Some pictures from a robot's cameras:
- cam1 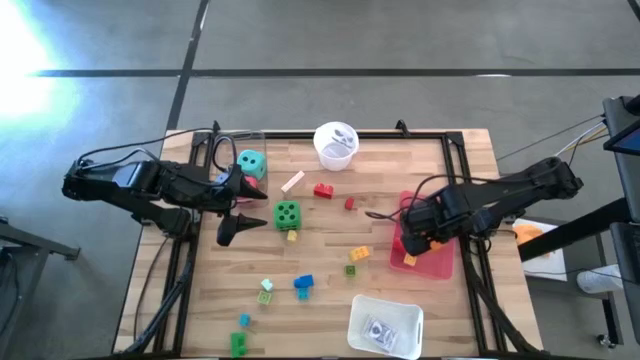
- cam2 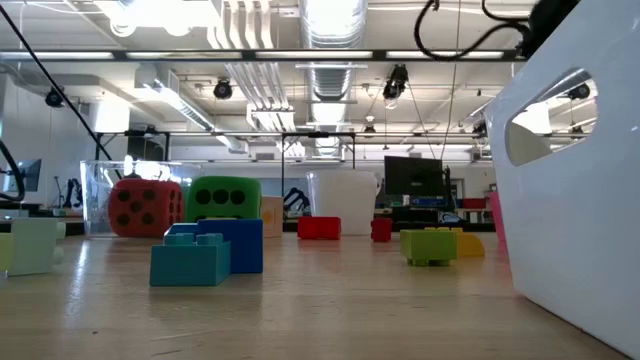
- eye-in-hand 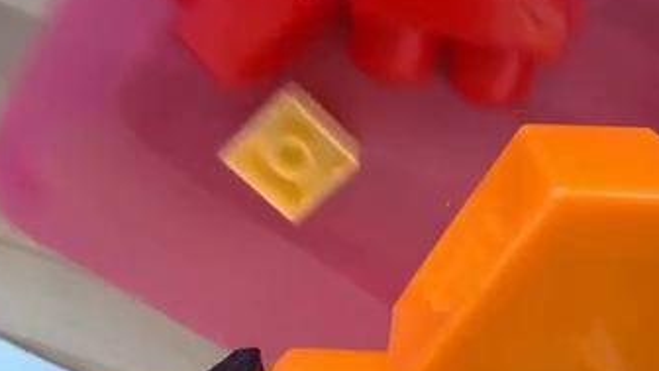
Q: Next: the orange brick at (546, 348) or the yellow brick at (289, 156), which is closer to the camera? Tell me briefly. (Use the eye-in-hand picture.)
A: Looks like the orange brick.
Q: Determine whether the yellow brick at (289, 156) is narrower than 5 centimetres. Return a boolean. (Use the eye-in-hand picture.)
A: True
